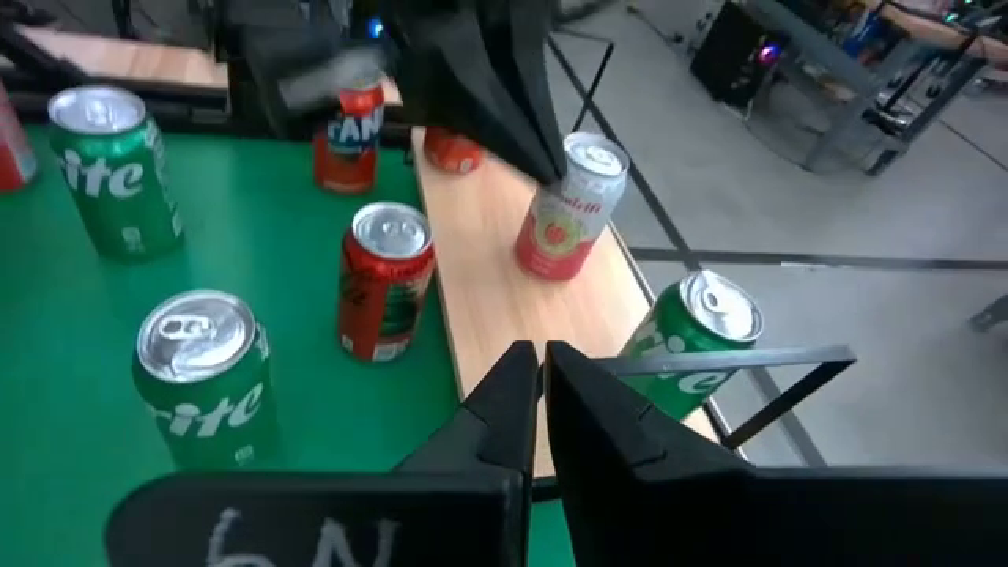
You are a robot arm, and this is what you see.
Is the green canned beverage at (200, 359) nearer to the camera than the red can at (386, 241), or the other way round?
The green canned beverage.

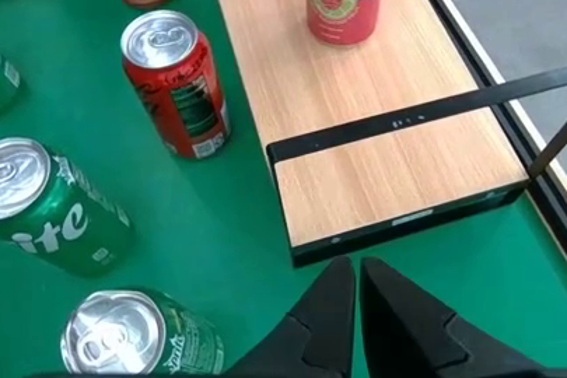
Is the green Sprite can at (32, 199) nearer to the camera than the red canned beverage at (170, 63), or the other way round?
The green Sprite can.

